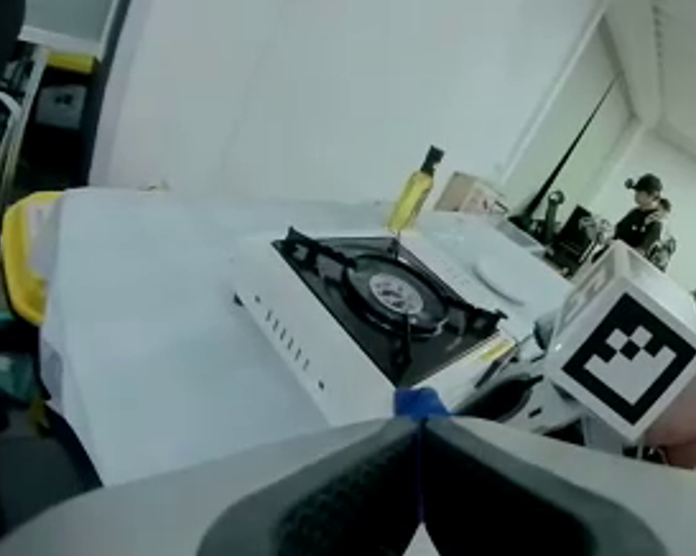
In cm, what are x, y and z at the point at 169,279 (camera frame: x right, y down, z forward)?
(-20.6, 0.4, 43.6)

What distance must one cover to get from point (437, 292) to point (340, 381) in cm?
20.7

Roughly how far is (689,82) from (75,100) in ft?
16.96

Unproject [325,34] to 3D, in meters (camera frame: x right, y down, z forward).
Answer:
(-0.095, -0.779, 1.103)

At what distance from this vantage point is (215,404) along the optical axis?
1.106 ft

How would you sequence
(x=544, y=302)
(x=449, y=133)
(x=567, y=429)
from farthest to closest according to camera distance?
1. (x=449, y=133)
2. (x=544, y=302)
3. (x=567, y=429)

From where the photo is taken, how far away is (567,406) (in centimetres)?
19.0

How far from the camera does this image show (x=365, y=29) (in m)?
1.17

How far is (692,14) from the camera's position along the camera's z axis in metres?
1.77

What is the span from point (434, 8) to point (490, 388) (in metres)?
1.50

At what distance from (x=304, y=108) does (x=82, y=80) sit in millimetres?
1100

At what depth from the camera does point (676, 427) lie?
16.4cm

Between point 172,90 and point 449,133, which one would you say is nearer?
point 172,90

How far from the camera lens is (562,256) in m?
3.72

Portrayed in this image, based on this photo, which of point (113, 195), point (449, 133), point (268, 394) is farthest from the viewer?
point (449, 133)

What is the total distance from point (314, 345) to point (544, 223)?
4049mm

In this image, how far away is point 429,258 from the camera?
1.849ft

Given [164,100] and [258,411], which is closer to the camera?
[258,411]

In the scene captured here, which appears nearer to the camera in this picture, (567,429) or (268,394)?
(567,429)

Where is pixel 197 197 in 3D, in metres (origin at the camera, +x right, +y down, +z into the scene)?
(-0.246, -0.126, 0.608)

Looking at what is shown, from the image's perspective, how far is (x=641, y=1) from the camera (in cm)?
197.1

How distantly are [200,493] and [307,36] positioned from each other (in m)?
1.29

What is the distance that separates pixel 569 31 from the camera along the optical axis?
1854 millimetres
